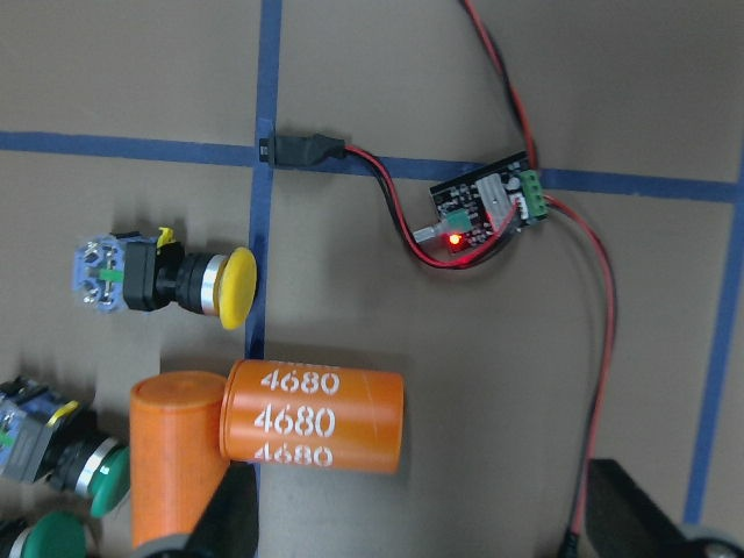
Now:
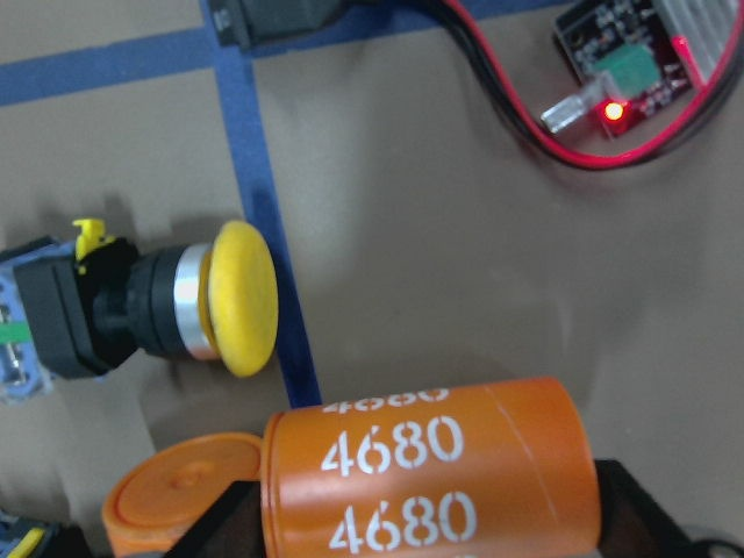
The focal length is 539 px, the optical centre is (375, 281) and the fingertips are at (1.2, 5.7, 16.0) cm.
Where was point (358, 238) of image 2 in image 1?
[308, 274]
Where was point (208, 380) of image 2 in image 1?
[203, 332]
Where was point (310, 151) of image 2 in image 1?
[293, 221]
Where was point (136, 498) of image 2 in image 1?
[150, 389]
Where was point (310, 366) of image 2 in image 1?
[265, 338]
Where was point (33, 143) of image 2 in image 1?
[144, 179]
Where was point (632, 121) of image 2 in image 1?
[463, 247]
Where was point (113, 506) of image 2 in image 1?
[136, 390]
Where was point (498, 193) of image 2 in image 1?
[387, 269]
